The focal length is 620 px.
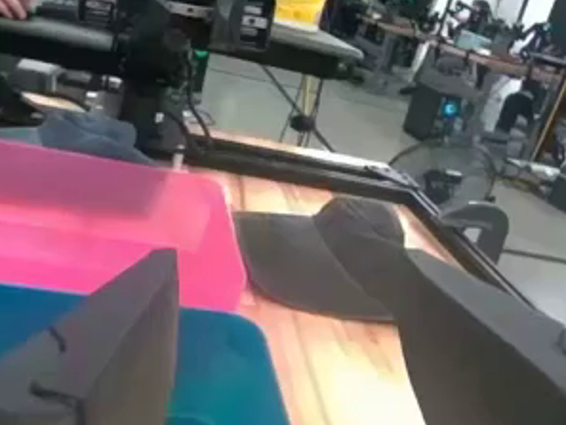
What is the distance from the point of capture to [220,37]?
0.544 m

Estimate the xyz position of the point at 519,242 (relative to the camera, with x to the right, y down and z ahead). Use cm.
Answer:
(127.7, 16.0, 348.9)

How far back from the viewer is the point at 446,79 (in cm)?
512.4

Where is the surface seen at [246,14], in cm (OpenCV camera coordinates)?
(-3.3, -17.7, 54.1)

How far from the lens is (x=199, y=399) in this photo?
1.138 feet

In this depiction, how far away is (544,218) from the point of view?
4020 mm

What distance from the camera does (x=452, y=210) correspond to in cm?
76.9

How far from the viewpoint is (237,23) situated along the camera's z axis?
0.538 m

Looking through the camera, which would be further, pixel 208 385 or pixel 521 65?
pixel 521 65

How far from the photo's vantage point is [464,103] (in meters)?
4.970

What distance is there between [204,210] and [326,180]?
1.036 feet

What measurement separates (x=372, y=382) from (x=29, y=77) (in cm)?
84.2

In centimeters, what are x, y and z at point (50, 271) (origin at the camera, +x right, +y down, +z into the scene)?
(-16.9, 4.3, 44.0)

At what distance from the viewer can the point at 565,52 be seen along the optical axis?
462.3 centimetres

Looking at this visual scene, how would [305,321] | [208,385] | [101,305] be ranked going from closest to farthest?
[101,305] → [208,385] → [305,321]

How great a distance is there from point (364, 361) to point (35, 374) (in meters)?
0.418

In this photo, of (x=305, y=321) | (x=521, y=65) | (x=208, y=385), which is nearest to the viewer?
(x=208, y=385)

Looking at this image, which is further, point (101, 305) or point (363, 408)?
point (363, 408)

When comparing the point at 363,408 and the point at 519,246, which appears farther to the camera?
the point at 519,246

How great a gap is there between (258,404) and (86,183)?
0.907 feet

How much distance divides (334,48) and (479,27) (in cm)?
456.8

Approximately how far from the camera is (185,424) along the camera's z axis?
35.0cm

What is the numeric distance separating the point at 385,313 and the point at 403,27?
5.072 meters
